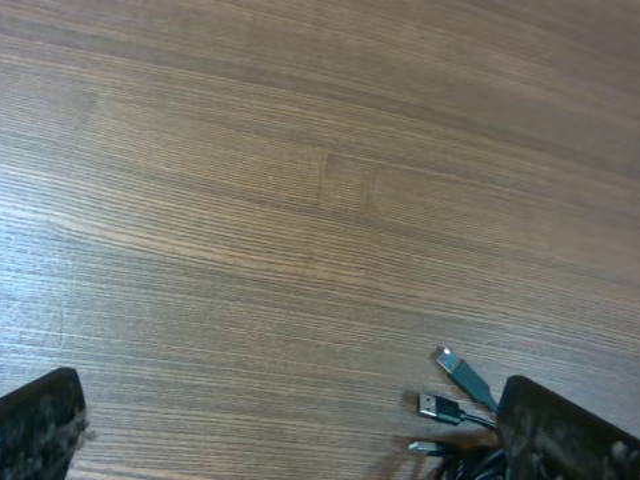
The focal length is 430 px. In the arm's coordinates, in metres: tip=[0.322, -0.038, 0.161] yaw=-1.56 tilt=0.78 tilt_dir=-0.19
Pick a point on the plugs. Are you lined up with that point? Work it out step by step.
Plugs: at (471, 380)
Going straight down, the gripper lands at: (236, 382)
Gap right in the image ≈ 0.156 m
Gap up in the image ≈ 0.002 m
Image right, in the arm's axes = (cos(yaw), sin(yaw)) = (cos(-1.56), sin(-1.56)) = (0.011, -1.000)
Image up, in the arm's axes = (-sin(yaw), cos(yaw)) = (1.000, 0.011)
Move = gap right × image right + gap up × image up = 0.156 × (0.011, -1.000) + 0.002 × (1.000, 0.011) = (0.004, -0.156) m
Goal = tip + move = (0.322, -0.038) + (0.004, -0.156) = (0.326, -0.194) m
Distance to move = √(0.004² + (-0.156)²) = 0.156 m
Lined up (within 0.02 m)? 0.156 ≥ 0.02, so no
